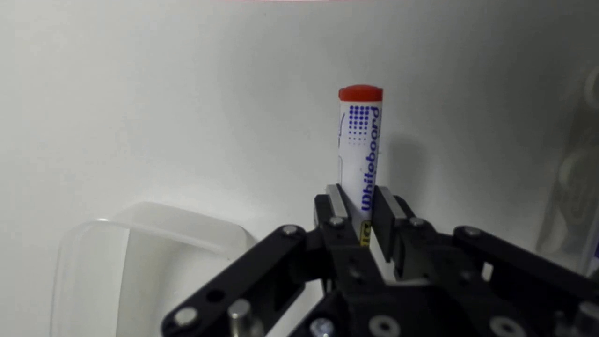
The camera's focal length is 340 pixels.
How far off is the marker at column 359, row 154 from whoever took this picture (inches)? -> Maybe 6.2 in.
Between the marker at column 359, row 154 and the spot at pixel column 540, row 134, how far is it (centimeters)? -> I'd say 14.5 cm.
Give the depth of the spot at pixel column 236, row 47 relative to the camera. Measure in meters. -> It's about 0.203 m away.
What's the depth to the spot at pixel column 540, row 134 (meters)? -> Estimated at 0.223 m.
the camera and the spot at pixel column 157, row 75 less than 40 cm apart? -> yes
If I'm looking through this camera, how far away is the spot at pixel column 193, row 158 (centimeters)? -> It's 22.5 cm away.
